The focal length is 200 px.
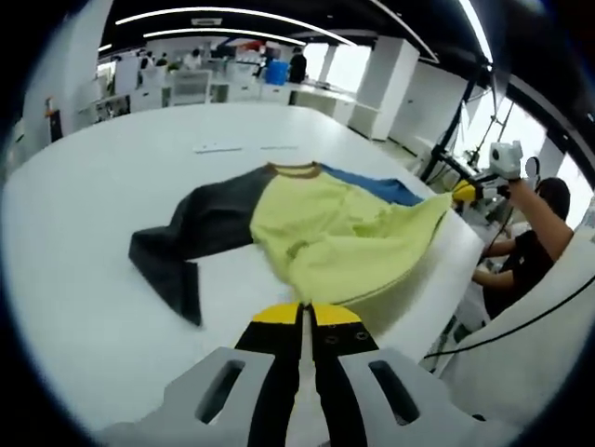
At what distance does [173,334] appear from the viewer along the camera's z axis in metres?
0.147

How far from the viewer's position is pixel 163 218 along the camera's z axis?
0.252 metres

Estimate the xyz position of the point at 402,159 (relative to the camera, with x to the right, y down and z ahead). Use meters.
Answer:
(1.950, -1.191, 3.511)

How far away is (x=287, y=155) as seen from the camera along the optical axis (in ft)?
1.639

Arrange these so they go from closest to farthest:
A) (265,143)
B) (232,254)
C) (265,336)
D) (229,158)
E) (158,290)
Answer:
(265,336), (158,290), (232,254), (229,158), (265,143)

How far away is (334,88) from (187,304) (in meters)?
5.501

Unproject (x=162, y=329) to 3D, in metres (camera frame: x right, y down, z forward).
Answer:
(-0.153, 0.118, 0.146)

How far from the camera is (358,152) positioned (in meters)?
0.678

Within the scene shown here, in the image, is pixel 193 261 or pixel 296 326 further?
pixel 193 261

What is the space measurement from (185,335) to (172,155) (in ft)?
1.349

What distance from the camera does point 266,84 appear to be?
2020 millimetres

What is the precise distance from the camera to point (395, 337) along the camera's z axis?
0.671 feet

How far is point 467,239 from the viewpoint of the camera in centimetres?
44.9

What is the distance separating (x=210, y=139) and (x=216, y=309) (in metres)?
0.466

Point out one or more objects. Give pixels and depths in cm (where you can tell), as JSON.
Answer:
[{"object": "garment", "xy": [316, 234], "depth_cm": 30.7}, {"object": "white counter", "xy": [112, 185]}]

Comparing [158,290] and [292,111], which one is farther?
[292,111]

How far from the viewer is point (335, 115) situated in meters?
2.779

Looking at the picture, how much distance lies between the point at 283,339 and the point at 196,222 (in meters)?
0.226
